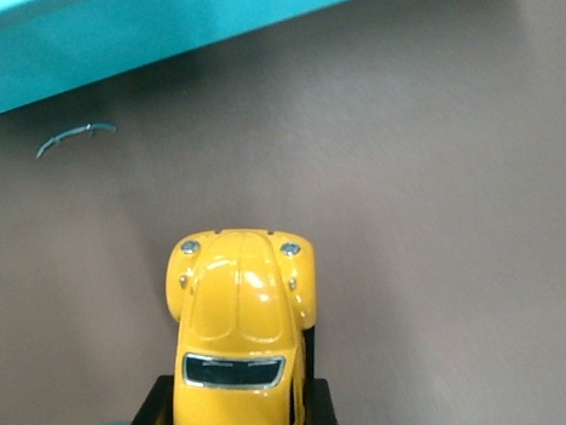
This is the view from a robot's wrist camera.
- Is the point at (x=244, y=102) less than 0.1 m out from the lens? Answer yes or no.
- No.
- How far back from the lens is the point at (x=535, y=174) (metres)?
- 0.217 m.
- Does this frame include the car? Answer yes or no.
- Yes.
